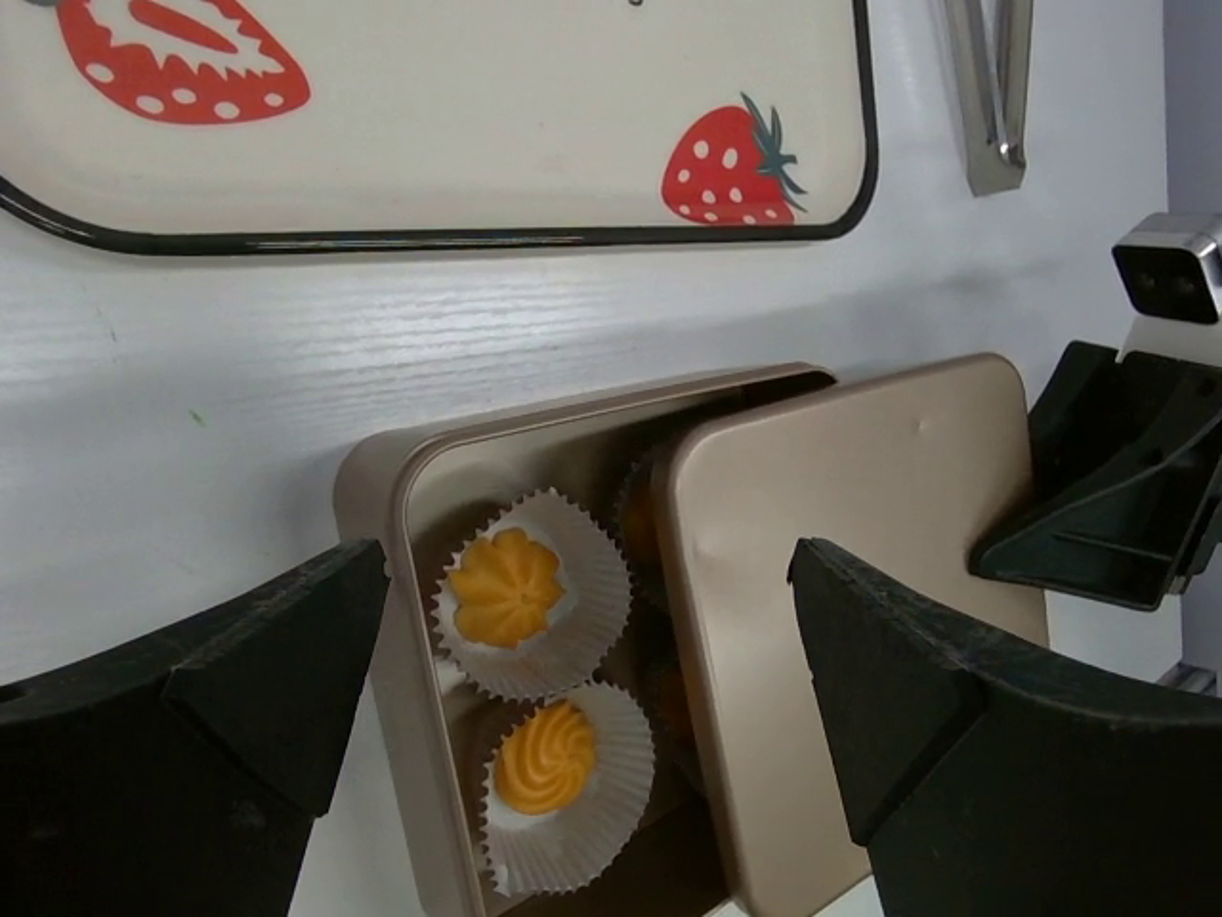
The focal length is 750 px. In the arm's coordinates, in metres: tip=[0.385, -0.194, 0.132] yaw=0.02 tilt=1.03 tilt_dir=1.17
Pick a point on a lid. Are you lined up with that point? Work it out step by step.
Lid: at (898, 469)
Spot straight below the gripper: (399, 521)
Gap right in the picture ~ 0.172 m
Gap up in the picture ~ 0.017 m
Picture right, in the arm's axes = (cos(yaw), sin(yaw)) = (cos(0.02), sin(0.02)) = (1.000, 0.020)
Picture up, in the arm's axes = (-sin(yaw), cos(yaw)) = (-0.020, 1.000)
Move = gap right * picture right + gap up * picture up = 0.172 * (1.000, 0.020) + 0.017 * (-0.020, 1.000) = (0.172, 0.020) m
Goal = tip + move = (0.385, -0.194) + (0.172, 0.020) = (0.557, -0.174) m
Length of the move = sqrt(0.172**2 + 0.020**2) = 0.173 m
Lined up (within 0.02 m)? 0.173 >= 0.02, so no
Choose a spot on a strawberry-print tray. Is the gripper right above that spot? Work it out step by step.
Strawberry-print tray: at (176, 125)
Spot straight below the gripper: (399, 521)
Gap right in the picture ~ -0.065 m
Gap up in the picture ~ 0.112 m
Picture right, in the arm's axes = (cos(yaw), sin(yaw)) = (cos(0.02), sin(0.02)) = (1.000, 0.020)
Picture up, in the arm's axes = (-sin(yaw), cos(yaw)) = (-0.020, 1.000)
Move = gap right * picture right + gap up * picture up = -0.065 * (1.000, 0.020) + 0.112 * (-0.020, 1.000) = (-0.067, 0.111) m
Goal = tip + move = (0.385, -0.194) + (-0.067, 0.111) = (0.318, -0.083) m
Length of the move = sqrt((-0.067)**2 + 0.111**2) = 0.130 m
Lined up (within 0.02 m)? 0.130 >= 0.02, so no
